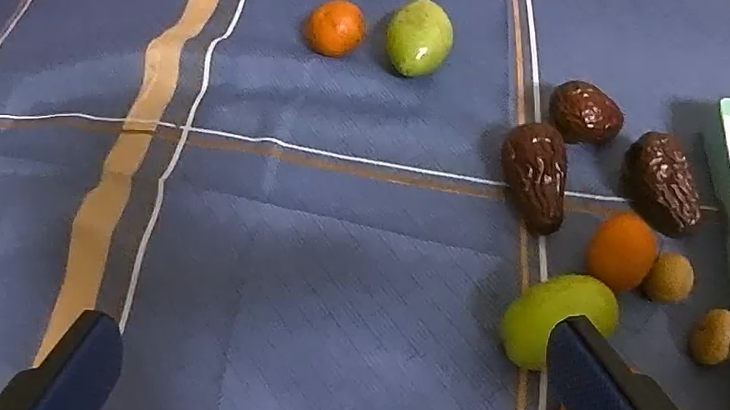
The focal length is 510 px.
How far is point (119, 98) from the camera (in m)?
0.311
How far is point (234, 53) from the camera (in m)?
0.318
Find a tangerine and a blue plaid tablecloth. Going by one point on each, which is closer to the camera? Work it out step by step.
Tangerine: pixel (335, 29), depth ~ 29.5 cm
Blue plaid tablecloth: pixel (239, 246), depth ~ 24.5 cm
Compare the depths: 24.5 < 29.5
Answer: blue plaid tablecloth
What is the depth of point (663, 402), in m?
0.067
